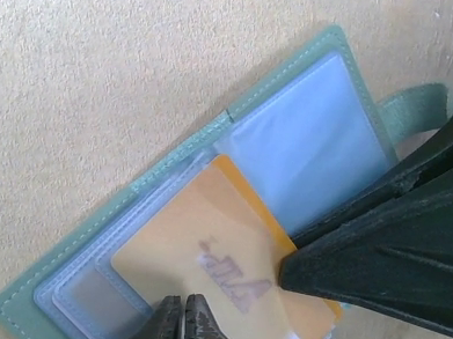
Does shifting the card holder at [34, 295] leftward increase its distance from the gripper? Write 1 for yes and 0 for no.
1
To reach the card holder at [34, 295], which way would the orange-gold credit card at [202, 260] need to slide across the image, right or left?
Left.
